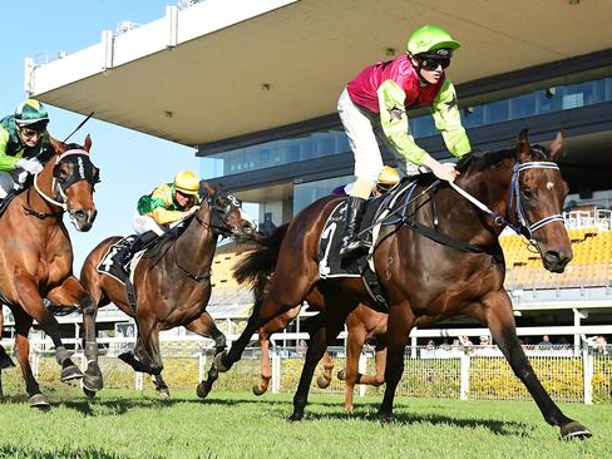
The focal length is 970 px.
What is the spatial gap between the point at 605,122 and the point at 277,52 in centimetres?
899

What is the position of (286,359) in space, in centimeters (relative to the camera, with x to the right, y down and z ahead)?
(-30, 200, 1494)

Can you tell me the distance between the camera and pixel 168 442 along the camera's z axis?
467cm

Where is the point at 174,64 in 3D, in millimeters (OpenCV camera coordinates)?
(-3888, -4892, 28745)

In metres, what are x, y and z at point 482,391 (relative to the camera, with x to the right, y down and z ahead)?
(2.27, 2.09, 12.47)

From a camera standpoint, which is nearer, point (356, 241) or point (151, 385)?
point (356, 241)

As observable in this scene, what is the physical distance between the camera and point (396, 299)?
5923 millimetres

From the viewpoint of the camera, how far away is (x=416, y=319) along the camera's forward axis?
19.3 ft

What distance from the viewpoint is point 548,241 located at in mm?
5111

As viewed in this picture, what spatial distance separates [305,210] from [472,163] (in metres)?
1.72

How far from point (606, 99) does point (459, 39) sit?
4.05 m

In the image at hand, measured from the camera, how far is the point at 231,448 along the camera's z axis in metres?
4.34

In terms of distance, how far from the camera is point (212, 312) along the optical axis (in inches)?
923

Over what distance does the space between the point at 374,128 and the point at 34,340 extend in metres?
13.7

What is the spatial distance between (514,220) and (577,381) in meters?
6.74

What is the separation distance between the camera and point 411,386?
13.2 metres

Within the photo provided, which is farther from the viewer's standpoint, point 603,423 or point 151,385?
point 151,385

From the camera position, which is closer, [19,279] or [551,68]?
[19,279]

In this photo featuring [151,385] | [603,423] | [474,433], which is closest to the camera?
[474,433]

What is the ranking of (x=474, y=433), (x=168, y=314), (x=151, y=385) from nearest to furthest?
1. (x=474, y=433)
2. (x=168, y=314)
3. (x=151, y=385)

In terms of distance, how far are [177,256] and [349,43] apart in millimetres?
17592

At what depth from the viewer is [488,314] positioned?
563 cm

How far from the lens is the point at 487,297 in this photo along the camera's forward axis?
18.6 feet
